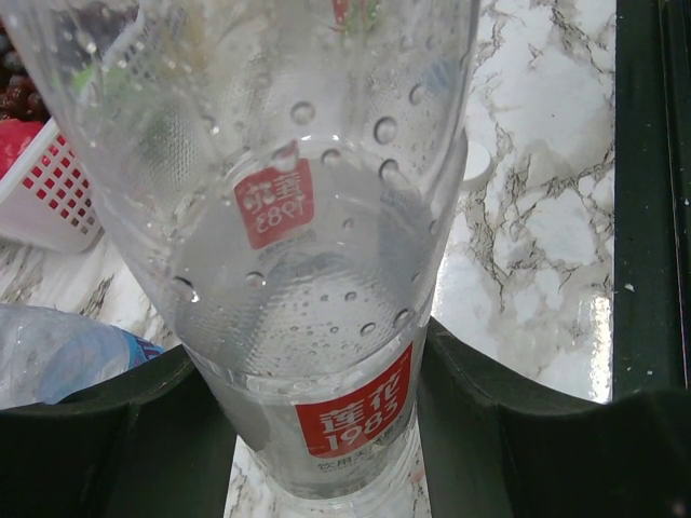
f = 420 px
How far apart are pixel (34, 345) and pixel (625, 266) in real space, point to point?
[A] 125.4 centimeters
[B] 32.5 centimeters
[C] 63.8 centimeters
[B]

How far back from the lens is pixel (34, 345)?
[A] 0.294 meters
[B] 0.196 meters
[B]

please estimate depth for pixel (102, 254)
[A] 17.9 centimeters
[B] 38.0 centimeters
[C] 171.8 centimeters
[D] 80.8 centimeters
[B]

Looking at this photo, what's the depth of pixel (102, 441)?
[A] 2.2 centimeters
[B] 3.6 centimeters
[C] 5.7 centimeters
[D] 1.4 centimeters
[C]

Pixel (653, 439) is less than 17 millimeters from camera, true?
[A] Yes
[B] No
[B]

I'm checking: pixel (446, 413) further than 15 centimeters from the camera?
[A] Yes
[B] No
[B]

